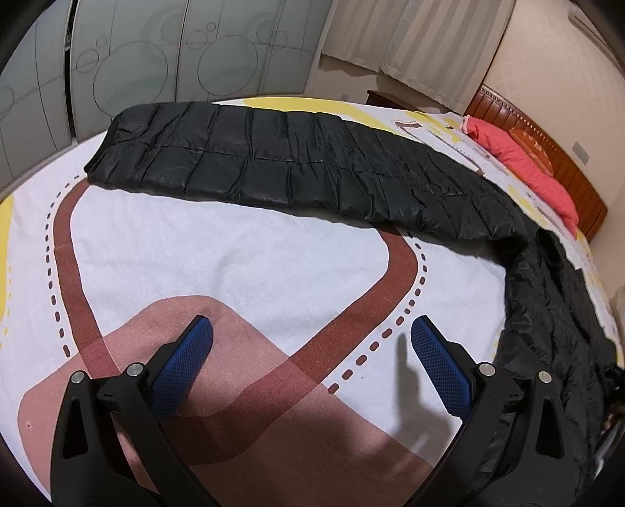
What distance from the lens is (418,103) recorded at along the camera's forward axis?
1.421 m

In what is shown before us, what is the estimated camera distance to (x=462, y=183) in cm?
22.0

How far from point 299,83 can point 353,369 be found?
238.5cm

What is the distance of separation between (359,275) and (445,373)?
79 millimetres

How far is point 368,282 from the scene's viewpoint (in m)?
0.139

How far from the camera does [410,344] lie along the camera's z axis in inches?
4.69

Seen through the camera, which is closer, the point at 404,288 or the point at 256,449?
the point at 256,449

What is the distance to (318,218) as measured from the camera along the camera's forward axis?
16.3cm

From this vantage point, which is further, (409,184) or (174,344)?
(409,184)

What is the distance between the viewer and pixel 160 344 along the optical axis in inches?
3.33

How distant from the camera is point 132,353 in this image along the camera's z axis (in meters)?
0.077

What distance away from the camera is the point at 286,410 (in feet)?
0.277

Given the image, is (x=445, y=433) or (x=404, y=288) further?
(x=404, y=288)

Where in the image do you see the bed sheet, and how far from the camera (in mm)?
[234, 253], 127 mm

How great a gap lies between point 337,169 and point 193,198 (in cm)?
11.2

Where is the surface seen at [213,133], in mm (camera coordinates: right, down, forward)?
(-87, -104, 178)

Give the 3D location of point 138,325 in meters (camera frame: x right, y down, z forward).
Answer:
(-0.081, 0.034, 0.085)

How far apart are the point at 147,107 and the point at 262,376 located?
278mm
